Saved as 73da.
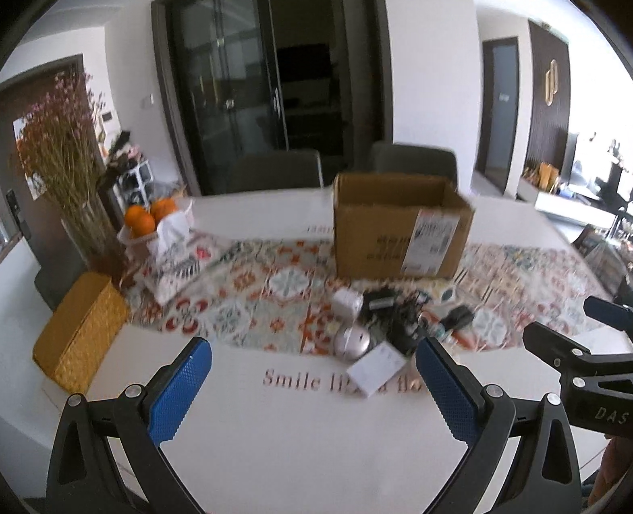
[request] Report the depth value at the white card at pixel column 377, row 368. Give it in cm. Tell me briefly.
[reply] Around 30.3 centimetres.
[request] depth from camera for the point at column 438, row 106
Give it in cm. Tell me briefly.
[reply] Depth: 120.3 centimetres.
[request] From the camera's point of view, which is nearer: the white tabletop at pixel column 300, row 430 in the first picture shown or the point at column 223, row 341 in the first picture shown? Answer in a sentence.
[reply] I'd say the white tabletop at pixel column 300, row 430 in the first picture shown.
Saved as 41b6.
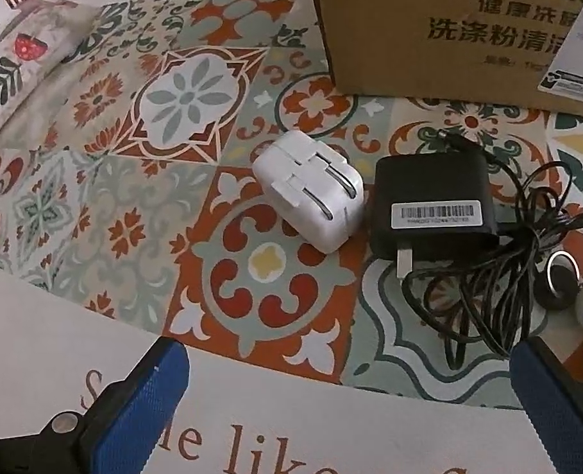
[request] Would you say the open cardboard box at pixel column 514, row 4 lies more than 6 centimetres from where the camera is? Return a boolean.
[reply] True
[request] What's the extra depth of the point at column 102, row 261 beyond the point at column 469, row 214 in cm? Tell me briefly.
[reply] 7.2 centimetres farther.
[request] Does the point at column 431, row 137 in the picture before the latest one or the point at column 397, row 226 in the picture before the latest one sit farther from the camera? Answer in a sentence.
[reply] I'd go with the point at column 431, row 137 in the picture before the latest one.
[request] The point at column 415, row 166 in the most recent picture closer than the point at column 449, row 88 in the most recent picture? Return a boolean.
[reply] True
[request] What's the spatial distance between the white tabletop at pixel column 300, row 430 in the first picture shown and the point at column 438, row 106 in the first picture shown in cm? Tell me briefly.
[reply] Approximately 169.1 centimetres.
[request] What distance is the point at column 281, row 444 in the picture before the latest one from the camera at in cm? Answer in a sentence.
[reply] It's roughly 24.2 centimetres from the lens.
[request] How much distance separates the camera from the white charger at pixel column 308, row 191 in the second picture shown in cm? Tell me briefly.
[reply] Looks like 15.5 centimetres.
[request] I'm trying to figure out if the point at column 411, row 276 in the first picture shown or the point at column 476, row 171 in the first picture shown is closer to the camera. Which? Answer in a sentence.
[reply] The point at column 411, row 276 in the first picture shown is nearer the lens.
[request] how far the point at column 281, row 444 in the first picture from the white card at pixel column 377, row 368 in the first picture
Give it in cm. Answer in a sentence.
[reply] They're about 16.4 centimetres apart.
